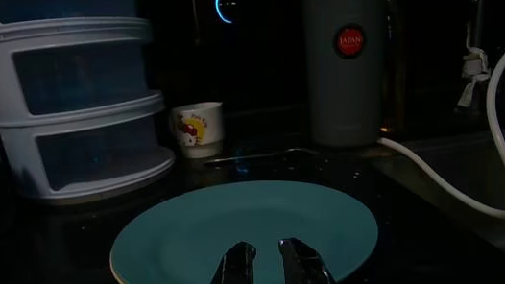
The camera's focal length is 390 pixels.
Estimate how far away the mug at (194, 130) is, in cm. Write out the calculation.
Actual size ≈ 8.1 cm
Edges: (174, 132), (223, 128)
Size in pixels = √((223 − 174)² + (132 − 128)²) = 49 px
Distance from the camera = focal length × actual size ÷ size in pixels = 390 × 8.1 ÷ 49 = 64.5 cm
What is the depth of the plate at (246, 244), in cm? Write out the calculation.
Actual size ≈ 21.4 cm
Edges: (112, 250), (376, 239)
Size in pixels = √((376 − 112)² + (250 − 239)²) = 264 px
Distance from the camera = focal length × actual size ÷ size in pixels = 390 × 21.4 ÷ 264 = 31.6 cm
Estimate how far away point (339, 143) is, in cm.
60.9
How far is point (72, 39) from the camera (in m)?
0.454
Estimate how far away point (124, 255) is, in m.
0.314
